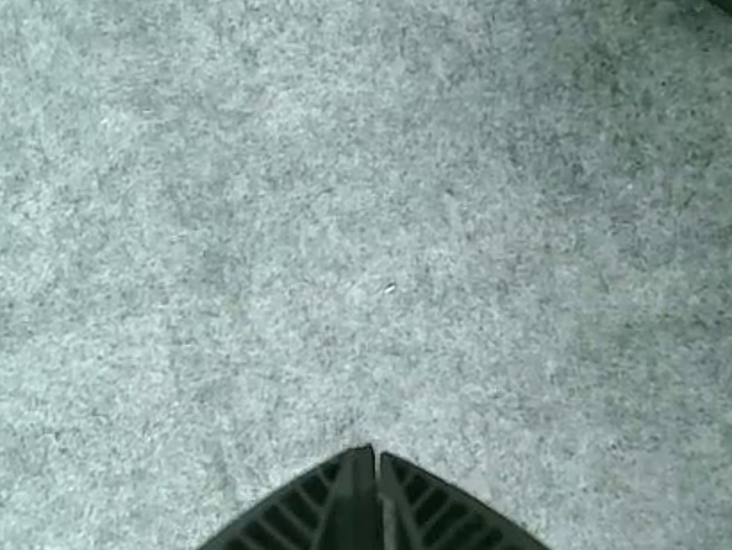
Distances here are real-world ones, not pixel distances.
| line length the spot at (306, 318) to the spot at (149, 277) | 5 cm. |
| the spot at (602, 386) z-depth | 24 cm. |
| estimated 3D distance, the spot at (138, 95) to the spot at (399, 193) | 9 cm. |
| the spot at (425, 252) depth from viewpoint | 25 cm. |
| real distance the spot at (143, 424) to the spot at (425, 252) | 11 cm. |
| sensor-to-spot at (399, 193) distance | 25 cm. |
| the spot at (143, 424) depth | 26 cm. |
